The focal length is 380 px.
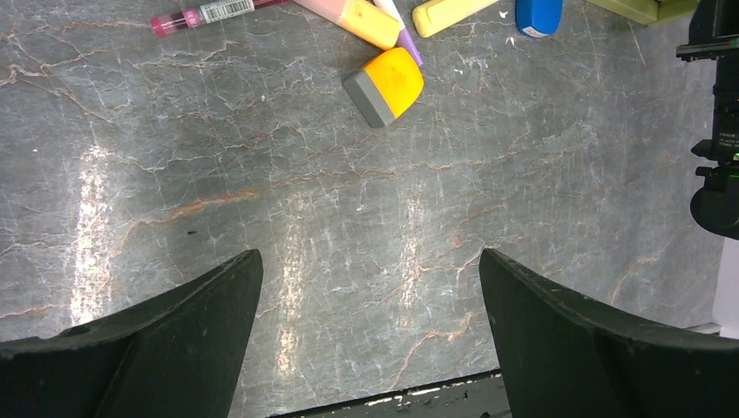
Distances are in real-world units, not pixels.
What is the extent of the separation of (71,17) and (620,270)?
60.1cm

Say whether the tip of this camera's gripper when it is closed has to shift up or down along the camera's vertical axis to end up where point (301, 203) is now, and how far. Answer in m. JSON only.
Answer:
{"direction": "up", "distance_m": 0.024}

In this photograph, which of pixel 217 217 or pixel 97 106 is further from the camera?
pixel 217 217

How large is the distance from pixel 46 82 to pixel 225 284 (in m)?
0.18

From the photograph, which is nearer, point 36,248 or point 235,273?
point 235,273

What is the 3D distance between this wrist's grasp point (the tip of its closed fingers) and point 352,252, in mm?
150

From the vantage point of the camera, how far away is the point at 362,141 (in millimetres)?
291

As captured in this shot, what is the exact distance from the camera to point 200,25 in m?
0.23

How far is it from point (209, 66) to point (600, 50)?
0.42 m

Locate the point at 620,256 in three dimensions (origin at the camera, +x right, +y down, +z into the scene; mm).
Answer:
(325, 61, 495)

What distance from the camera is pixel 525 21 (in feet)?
1.13

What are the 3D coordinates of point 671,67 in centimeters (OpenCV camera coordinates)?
(40.1, -19.3, 50.4)

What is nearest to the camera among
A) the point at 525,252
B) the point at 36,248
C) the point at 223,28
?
the point at 36,248

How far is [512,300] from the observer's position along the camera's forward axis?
4.45 inches

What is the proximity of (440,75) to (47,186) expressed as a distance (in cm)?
28.0

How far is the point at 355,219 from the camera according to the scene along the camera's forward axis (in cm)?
29.6

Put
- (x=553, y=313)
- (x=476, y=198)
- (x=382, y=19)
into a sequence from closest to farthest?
(x=553, y=313) → (x=382, y=19) → (x=476, y=198)

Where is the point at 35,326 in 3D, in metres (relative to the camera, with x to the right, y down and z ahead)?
(-0.188, 0.065, 0.206)

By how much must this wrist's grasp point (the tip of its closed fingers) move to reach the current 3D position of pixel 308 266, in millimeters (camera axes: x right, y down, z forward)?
(-48, 24, 132)

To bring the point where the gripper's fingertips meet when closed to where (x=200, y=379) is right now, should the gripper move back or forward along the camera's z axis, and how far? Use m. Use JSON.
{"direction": "back", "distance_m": 0.054}

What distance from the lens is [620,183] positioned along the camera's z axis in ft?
1.55

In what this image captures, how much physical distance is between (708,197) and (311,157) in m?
0.39

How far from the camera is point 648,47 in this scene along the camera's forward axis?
18.57 inches

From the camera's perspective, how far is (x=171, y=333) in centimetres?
8.2

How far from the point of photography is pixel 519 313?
0.11 metres

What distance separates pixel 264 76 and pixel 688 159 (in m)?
0.63

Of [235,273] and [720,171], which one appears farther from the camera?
[720,171]
